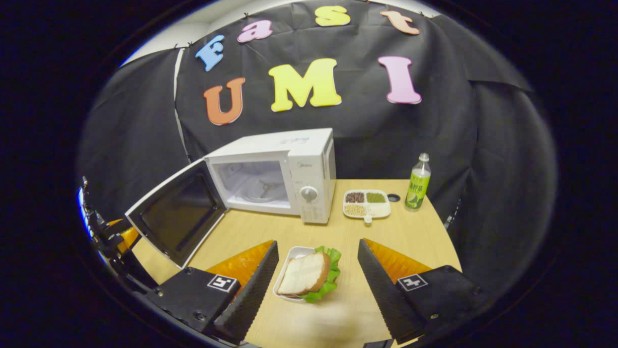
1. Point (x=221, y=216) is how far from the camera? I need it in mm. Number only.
517
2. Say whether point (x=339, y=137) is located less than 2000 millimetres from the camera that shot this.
Yes.
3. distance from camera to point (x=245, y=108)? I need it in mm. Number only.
793
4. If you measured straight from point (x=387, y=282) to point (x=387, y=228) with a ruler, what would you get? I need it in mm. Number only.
392
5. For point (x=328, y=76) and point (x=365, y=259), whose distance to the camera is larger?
point (x=328, y=76)
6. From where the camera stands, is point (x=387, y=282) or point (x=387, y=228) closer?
point (x=387, y=282)
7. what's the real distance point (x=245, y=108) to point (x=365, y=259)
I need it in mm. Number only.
939
